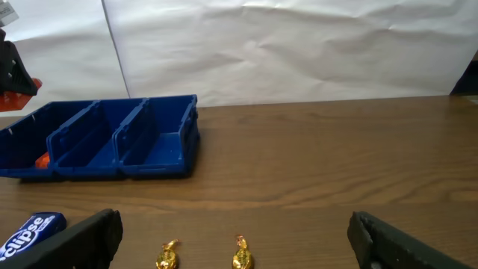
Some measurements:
Is the rigid blue plastic tray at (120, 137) left or right of the gripper, and by how much (cm)? Format: JSON Count right as positive.
Answer:
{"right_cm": -17.7}
Which way and how far, horizontally and vertically, to line the fingers up with the gold-wrapped candy at (243, 258) (cm)? Format: JSON Use signs: + is right and down.
Answer:
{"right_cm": 0.4, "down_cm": 15.4}
How far away from the viewer does the gold-wrapped candy at (243, 258) sit (cm)? Format: JSON
Answer:
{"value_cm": 25.0}
Which direction and how far sideways to align the fingertips with the blue pack at (45, 223) (cm)? Format: JSON Positive means right.
Answer:
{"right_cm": -22.9}
On the wrist camera, does the arm need to shift up or down to be pointed dead at the blue pack at (45, 223)? Format: JSON
Answer:
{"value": "down"}
How far forward, along the gripper's axis, is the blue pack at (45, 223) from the tips of the jaws (cm)? Format: JSON
Answer:
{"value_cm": 12.6}
